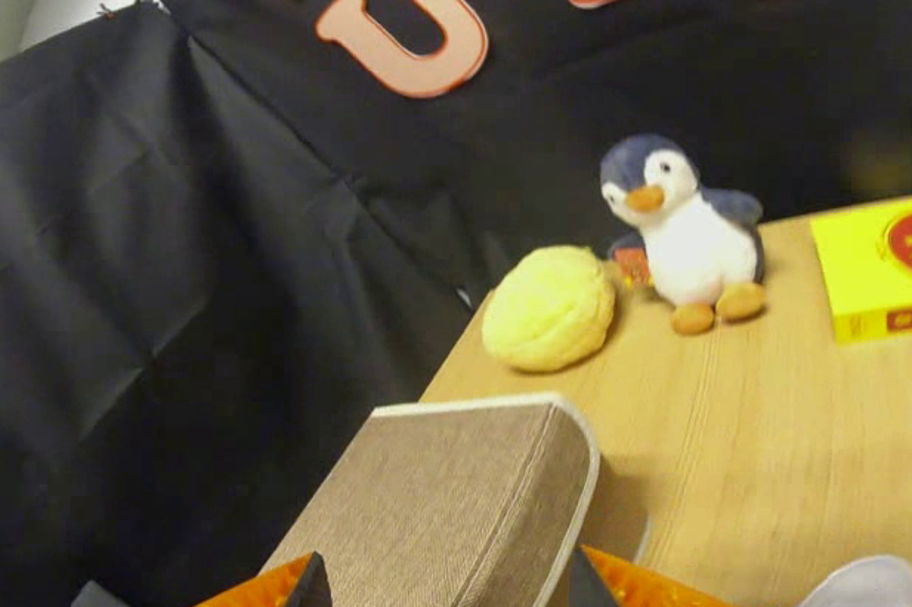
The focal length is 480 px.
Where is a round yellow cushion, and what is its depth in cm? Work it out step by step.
Location: (553, 300)
Endpoints: (487, 309), (614, 309)
Span in the image = 614 - 487 = 127 px
Physical span ≈ 14.6 cm
Distance from the camera = focal length · physical span / span in the image = 480 · 14.6 / 127 = 55.2 cm
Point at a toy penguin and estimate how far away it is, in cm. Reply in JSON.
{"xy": [698, 241], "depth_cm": 41.8}
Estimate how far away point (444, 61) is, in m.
0.657
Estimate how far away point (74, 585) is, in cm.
67.3
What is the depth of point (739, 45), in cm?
37.4
